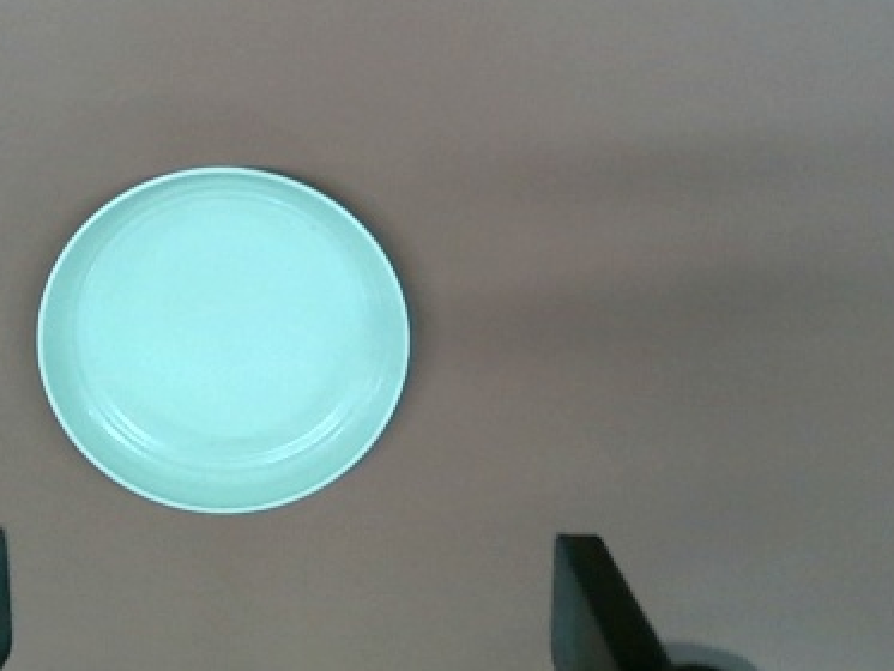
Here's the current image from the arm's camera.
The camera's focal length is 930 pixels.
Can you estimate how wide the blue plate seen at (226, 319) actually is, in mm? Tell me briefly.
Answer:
My estimate is 198mm.
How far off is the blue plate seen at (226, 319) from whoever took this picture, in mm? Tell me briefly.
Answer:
517mm or so.
